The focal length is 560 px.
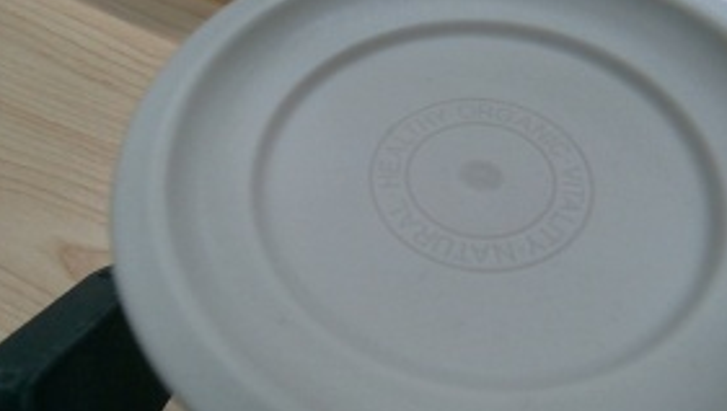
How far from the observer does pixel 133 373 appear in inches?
3.16

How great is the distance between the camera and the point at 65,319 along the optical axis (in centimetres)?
7.4

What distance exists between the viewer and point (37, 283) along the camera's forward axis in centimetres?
15.6

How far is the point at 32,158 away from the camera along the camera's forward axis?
18.4 centimetres

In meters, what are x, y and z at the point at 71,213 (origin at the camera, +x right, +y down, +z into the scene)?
(-0.086, 0.003, 0.169)

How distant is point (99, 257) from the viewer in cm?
16.0

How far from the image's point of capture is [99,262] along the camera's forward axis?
0.158 metres

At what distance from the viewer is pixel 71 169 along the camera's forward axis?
0.591 ft

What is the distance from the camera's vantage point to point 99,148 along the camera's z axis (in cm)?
18.4

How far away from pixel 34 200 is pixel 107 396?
0.121 m

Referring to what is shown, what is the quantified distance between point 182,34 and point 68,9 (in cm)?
5.3

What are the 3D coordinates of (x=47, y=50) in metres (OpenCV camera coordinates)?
(-0.117, -0.057, 0.217)

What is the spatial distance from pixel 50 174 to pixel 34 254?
0.098 ft

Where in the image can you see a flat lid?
[487,228]
